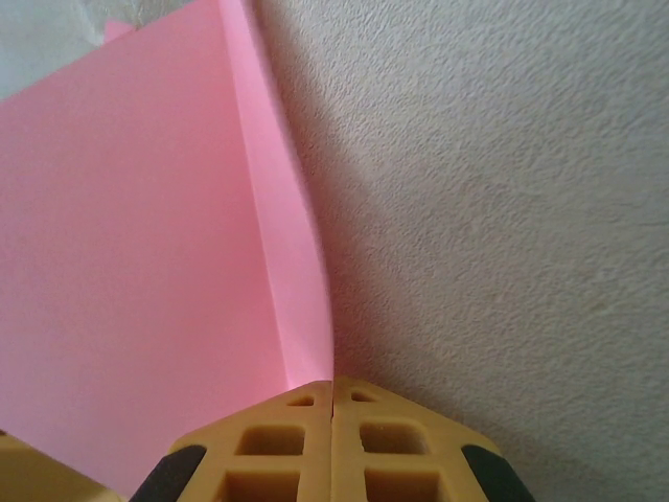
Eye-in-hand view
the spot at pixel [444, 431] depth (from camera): 68 millimeters
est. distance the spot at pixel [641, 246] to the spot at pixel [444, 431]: 40 millimeters
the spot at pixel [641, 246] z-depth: 50 millimeters
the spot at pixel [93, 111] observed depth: 104 millimeters
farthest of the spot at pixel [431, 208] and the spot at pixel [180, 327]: the spot at pixel [180, 327]
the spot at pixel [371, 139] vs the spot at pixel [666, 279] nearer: the spot at pixel [666, 279]
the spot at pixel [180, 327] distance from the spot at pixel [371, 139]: 71 millimeters
